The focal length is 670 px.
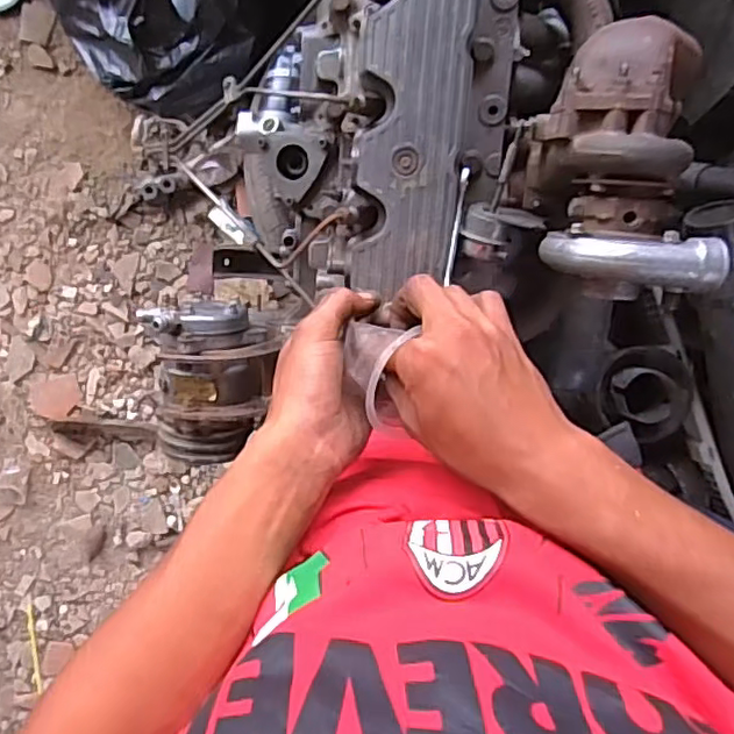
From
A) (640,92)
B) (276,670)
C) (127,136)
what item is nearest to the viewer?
(276,670)

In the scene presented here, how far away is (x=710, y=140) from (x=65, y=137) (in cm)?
112.9

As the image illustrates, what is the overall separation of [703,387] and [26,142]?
1.287 m

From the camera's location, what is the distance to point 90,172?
1.284m

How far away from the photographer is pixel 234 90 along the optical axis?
2.386 feet

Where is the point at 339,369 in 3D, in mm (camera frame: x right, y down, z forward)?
(-19, 1, 407)

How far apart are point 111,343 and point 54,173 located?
0.359 meters

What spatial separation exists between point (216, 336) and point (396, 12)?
0.398 m

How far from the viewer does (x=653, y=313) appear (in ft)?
3.664

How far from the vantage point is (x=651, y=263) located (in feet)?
2.072

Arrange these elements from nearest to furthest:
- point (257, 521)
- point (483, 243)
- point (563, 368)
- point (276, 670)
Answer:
1. point (276, 670)
2. point (257, 521)
3. point (483, 243)
4. point (563, 368)

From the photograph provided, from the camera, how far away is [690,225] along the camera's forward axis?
95.2 cm

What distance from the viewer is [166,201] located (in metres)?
1.288

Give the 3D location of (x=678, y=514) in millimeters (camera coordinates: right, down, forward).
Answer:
(148, 72, 353)

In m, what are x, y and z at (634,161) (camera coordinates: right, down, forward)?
(0.226, -0.179, 0.623)

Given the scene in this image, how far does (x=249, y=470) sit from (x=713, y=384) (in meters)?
0.896

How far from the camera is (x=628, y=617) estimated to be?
34.2 cm

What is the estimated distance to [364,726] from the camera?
24.2 cm

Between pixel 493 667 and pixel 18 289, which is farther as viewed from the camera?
pixel 18 289

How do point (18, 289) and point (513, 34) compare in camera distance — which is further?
point (18, 289)

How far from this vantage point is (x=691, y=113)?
3.686 ft

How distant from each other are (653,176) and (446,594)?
1.556ft
